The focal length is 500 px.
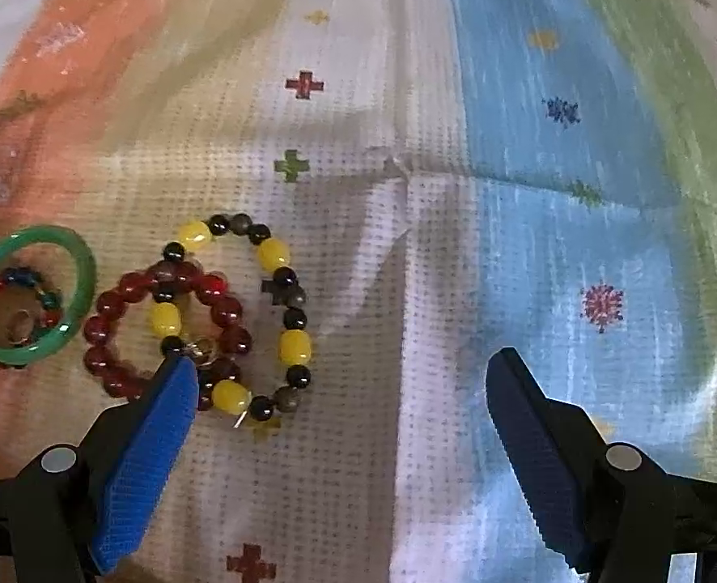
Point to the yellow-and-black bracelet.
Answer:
(269, 307)

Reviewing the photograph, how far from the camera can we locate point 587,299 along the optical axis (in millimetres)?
200

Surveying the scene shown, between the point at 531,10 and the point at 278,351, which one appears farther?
the point at 531,10

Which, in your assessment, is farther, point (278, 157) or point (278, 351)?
point (278, 157)

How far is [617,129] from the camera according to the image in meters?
0.24

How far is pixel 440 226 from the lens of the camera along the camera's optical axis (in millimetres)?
210

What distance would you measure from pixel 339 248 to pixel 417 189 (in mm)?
43

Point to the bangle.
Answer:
(31, 294)

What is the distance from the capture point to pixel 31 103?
0.820ft

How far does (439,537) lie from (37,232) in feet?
0.76

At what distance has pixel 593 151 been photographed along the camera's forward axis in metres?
0.23

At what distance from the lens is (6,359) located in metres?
0.19

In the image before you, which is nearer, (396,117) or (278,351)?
(278,351)

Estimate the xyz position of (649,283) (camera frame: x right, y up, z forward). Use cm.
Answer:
(13.5, 0.0, 20.3)

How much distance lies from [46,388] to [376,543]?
154 mm

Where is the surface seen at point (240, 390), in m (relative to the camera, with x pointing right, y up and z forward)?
(-0.043, -0.037, 0.178)

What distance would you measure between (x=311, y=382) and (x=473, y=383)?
2.46 inches

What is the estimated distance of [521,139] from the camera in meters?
0.23

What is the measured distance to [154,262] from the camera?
8.27 inches
